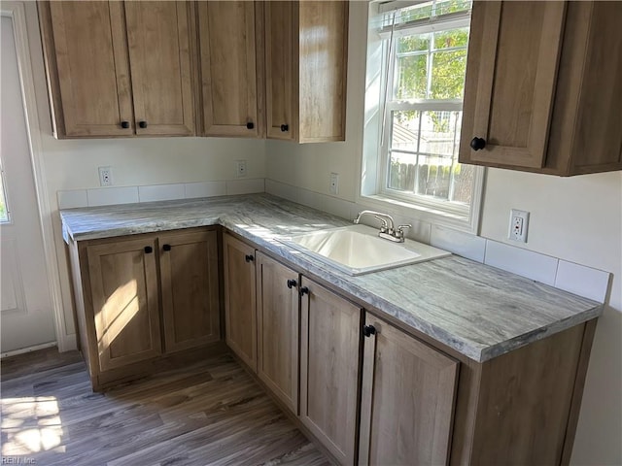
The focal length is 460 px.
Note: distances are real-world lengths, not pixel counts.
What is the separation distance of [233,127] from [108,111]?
0.68 metres

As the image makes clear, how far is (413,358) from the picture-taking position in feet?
4.74

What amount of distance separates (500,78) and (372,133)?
3.60ft

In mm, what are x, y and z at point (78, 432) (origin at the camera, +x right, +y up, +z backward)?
(-1119, -960, -2213)

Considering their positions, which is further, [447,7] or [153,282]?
[153,282]

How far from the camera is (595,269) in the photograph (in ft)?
4.94

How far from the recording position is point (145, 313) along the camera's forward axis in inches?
101

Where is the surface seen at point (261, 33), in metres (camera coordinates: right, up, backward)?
(-0.28, 1.12, -2.59)

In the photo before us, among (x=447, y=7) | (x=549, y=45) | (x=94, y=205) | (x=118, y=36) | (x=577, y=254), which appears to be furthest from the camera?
(x=94, y=205)

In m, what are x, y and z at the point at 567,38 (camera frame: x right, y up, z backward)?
(0.67, 0.51, -1.20)

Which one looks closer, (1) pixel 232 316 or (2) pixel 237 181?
(1) pixel 232 316

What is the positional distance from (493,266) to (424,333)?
613 mm

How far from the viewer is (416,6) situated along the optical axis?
6.81 ft

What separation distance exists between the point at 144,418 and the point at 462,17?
2369mm

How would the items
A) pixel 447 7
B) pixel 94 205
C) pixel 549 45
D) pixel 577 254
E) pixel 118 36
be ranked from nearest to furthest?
pixel 549 45
pixel 577 254
pixel 447 7
pixel 118 36
pixel 94 205

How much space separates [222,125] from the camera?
271 cm

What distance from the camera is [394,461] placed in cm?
160

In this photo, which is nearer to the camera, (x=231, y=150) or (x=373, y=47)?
(x=373, y=47)

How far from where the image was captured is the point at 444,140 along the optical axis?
212cm

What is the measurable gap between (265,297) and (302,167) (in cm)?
100

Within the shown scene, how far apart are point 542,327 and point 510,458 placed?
47cm

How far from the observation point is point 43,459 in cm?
204

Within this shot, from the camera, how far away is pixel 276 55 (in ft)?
8.25
